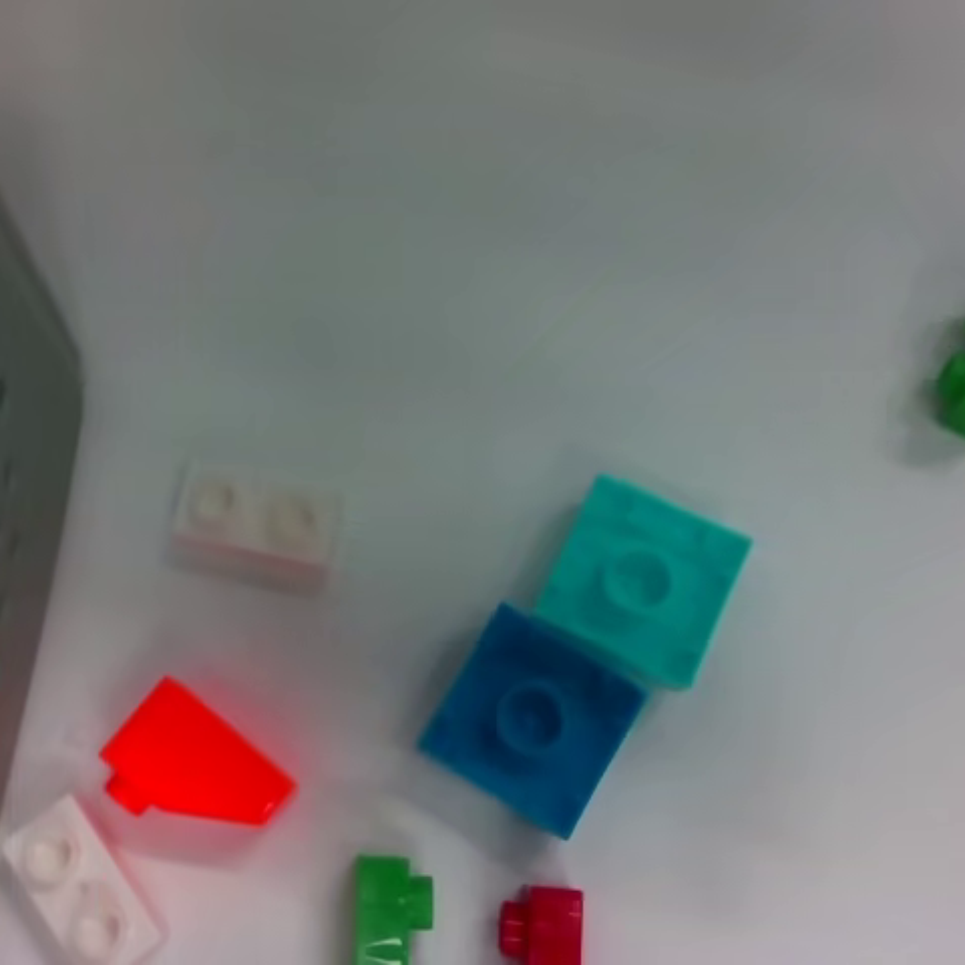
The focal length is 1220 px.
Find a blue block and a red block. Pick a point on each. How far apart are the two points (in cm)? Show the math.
Blue block: pixel (531, 724), depth ≈ 22.8 cm
Red block: pixel (177, 762), depth ≈ 22.3 cm
Gap across the image ≈ 6.5 cm
Depth gap = 22.8 - 22.3 = 0.5 cm
Straight-line distance = √(gap across the image² + depth gap²) = √(6.5² + 0.5²) = 6.5 cm
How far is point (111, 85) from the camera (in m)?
0.277
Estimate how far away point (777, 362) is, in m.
0.254
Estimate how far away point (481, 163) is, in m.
0.268
